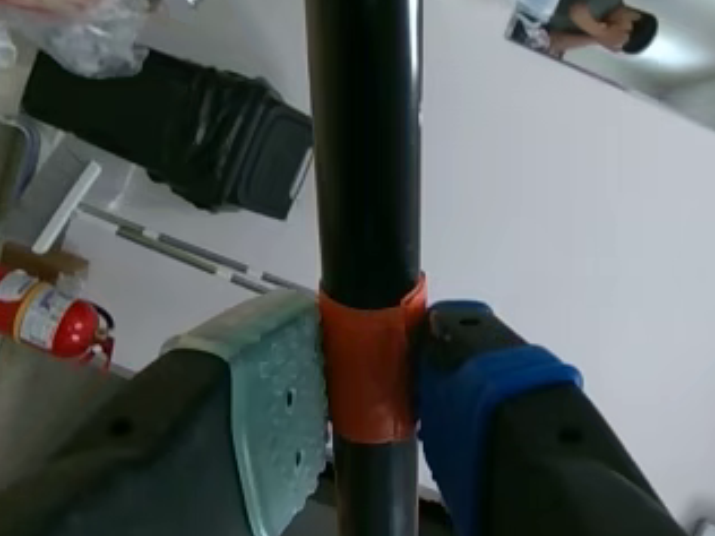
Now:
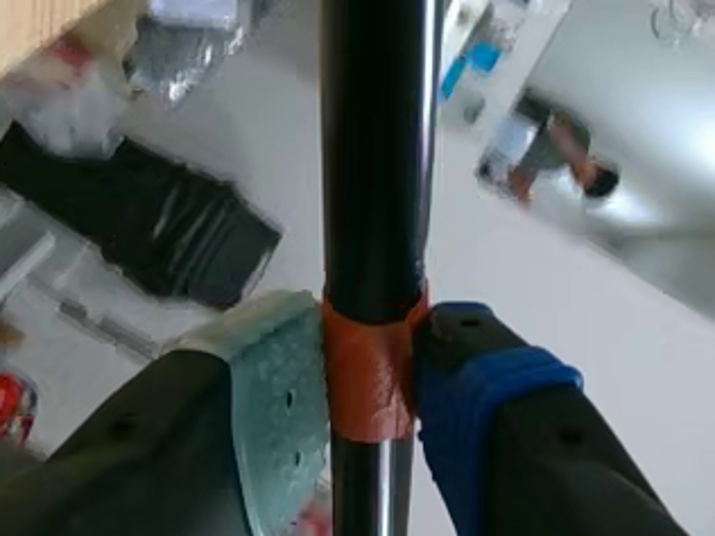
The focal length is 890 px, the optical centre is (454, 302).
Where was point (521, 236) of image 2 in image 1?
[562, 93]
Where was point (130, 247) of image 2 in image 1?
[173, 163]
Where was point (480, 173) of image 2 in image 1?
[511, 35]
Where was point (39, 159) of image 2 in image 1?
[70, 85]
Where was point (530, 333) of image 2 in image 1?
[584, 193]
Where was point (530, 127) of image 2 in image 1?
out of view
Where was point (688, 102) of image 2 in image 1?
out of view
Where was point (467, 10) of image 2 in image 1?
out of view
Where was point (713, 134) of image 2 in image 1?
out of view
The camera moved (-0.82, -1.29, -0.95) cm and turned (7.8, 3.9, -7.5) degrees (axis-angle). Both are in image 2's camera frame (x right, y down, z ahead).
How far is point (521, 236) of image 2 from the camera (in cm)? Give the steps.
In image 1: (562, 93)
Lens distortion: small
Corrected for the turn = (562, 93) rotated by (-7.8, -3.9, 7.5) degrees = (517, 230)
Shift in y = 230 - 236 = -6 px, too small to triangulate
Estimated depth ≈ 225.4 cm
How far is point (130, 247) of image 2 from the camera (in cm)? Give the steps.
In image 1: (173, 163)
Lens distortion: small
Corrected for the turn = (173, 163) rotated by (-7.8, -3.9, 7.5) degrees = (123, 244)
Shift in x = 123 - 130 = -7 px, too small to triangulate
Estimated depth ≈ 195.3 cm
